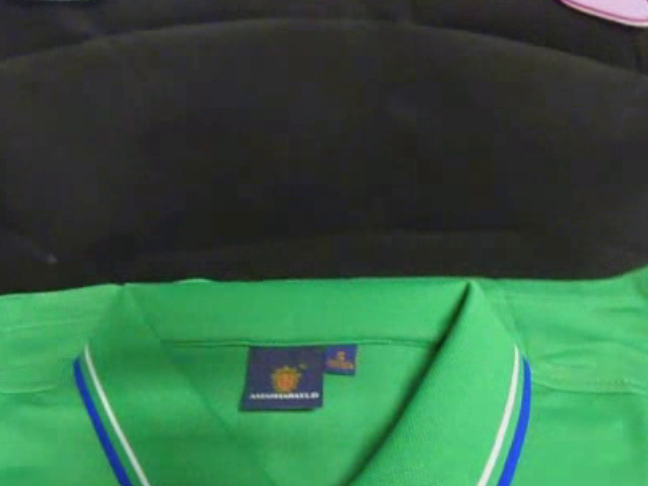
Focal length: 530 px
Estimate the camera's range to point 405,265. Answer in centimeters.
Roughly 79 cm
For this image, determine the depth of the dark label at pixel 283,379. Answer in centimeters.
Roughly 18 cm
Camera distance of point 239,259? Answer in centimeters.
Roughly 76 cm
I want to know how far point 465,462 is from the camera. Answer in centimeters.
Roughly 14 cm
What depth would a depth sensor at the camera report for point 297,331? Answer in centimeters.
Roughly 19 cm
